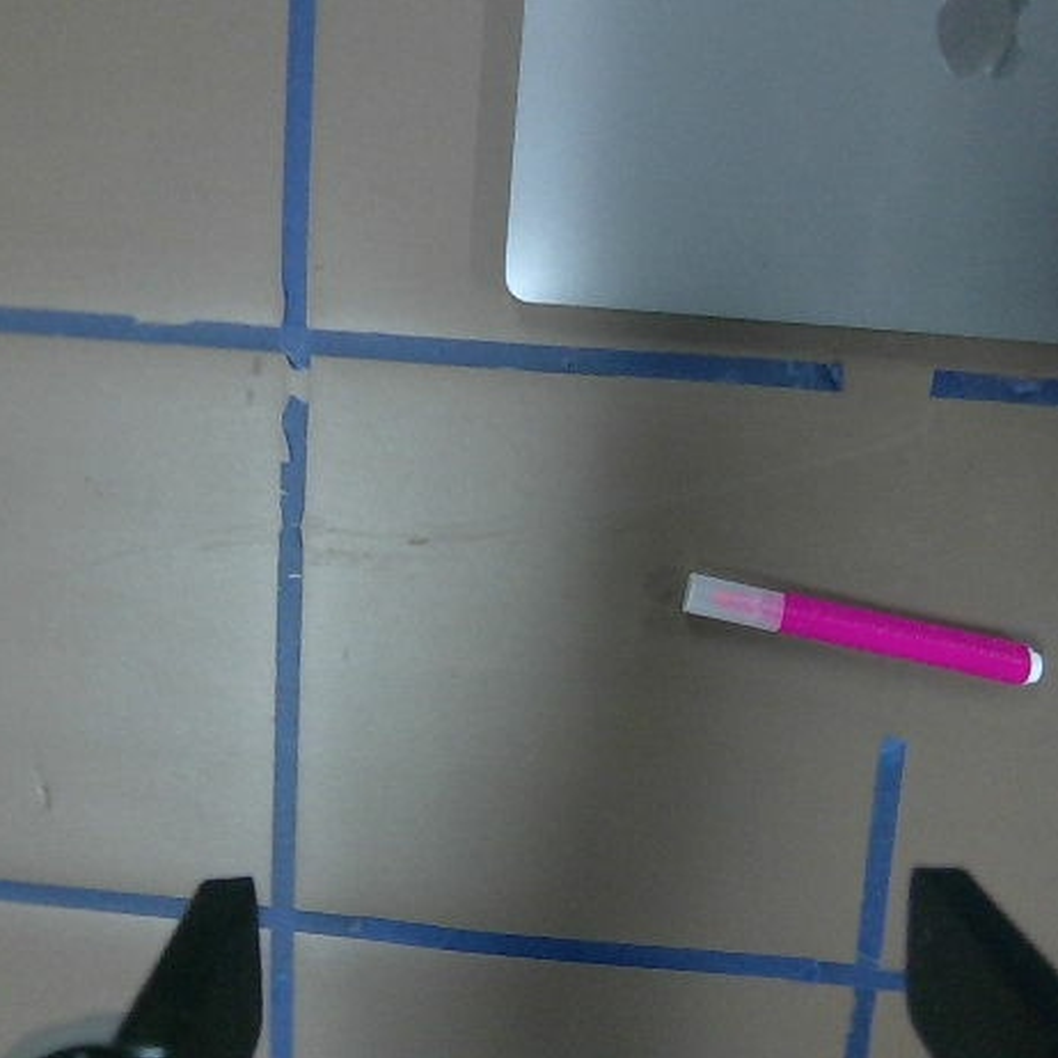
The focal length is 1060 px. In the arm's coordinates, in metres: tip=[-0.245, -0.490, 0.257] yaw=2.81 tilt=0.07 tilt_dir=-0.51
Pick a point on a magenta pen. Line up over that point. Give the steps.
Magenta pen: pixel (775, 612)
Where the gripper would land: (577, 595)
Error right in the picture ≈ 0.074 m
Error up in the picture ≈ -0.005 m
Picture right, in the arm's axes = (cos(yaw), sin(yaw)) = (cos(2.81), sin(2.81)) = (-0.946, 0.326)
Picture up, in the arm's axes = (-sin(yaw), cos(yaw)) = (-0.326, -0.946)
Move = error right × picture right + error up × picture up = 0.074 × (-0.946, 0.326) + (-0.005) × (-0.326, -0.946) = (-0.068, 0.029) m
New position = tip + move = (-0.245, -0.490) + (-0.068, 0.029) = (-0.313, -0.461) m
Length of the move = √((-0.068)² + 0.029²) = 0.074 m
Lined up already (within 0.02 m)? 0.074 ≥ 0.02, so no
